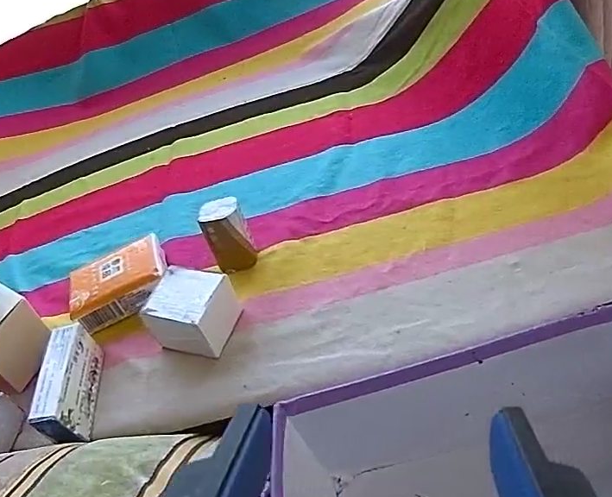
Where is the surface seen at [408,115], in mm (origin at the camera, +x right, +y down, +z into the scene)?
(90, -121, 463)

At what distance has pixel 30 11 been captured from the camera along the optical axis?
70.5cm

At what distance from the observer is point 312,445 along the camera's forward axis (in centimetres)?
29.7

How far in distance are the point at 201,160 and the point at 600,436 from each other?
412mm

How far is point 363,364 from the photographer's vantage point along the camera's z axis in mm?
282

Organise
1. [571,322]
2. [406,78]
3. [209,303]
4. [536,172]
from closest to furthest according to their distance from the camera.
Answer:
[571,322], [209,303], [536,172], [406,78]

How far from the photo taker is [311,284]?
337 mm

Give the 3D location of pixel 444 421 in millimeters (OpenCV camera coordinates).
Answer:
(82, 105, 303)

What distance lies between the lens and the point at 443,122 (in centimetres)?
43.8

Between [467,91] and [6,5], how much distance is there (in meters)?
0.732

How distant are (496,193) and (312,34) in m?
0.388

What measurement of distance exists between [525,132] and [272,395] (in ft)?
0.905

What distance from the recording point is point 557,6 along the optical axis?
35.9 cm

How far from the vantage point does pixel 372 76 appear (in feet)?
1.733

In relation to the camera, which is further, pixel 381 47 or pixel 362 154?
pixel 381 47

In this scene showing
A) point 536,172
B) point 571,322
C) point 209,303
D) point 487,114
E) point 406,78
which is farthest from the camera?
point 406,78

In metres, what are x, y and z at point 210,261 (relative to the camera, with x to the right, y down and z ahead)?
(-0.070, 0.009, 0.381)

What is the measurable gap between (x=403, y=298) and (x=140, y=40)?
0.578m

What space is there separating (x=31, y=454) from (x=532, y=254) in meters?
0.315

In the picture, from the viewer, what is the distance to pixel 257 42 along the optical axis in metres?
0.670

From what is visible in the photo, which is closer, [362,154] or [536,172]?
[536,172]

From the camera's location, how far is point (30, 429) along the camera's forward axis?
0.308m

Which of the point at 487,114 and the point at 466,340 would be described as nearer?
the point at 466,340
